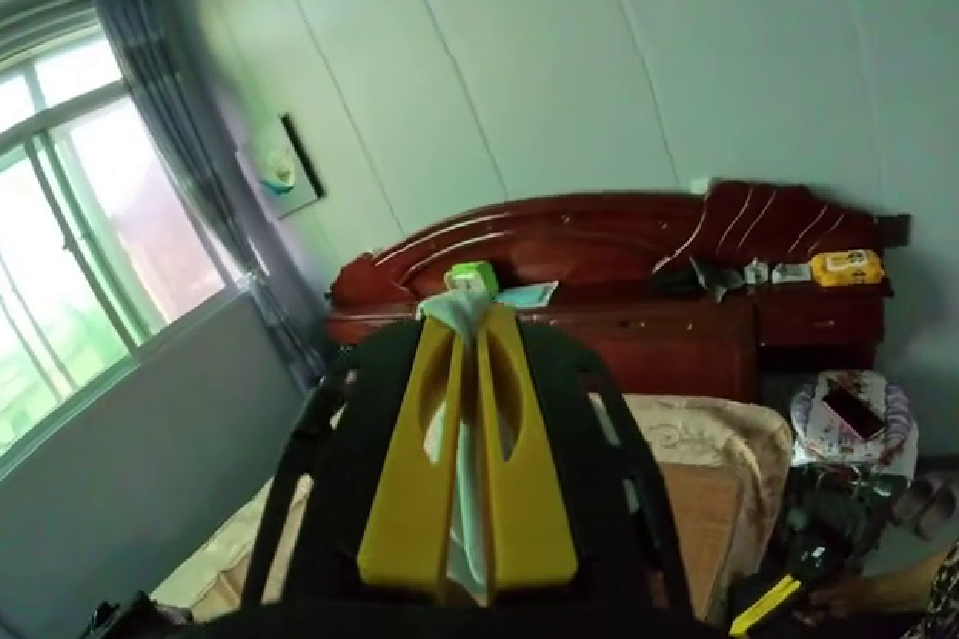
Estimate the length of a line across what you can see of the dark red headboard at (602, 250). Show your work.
Physical size: about 30.7 cm
Opposite edges: (598, 193), (606, 287)
Size in the image = sqrt((606 - 598)^2 + (287 - 193)^2) = 94 px
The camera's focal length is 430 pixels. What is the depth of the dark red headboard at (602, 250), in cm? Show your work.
Distance = focal length * physical size / size in the image = 430 * 30.7 / 94 = 140.4 cm
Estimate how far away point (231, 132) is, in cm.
245.3
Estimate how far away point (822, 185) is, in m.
0.93
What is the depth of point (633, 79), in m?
1.11
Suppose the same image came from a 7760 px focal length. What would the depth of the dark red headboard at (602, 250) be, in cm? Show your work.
Distance = focal length * physical size / size in the image = 7760 * 30.7 / 94 = 2534.4 cm
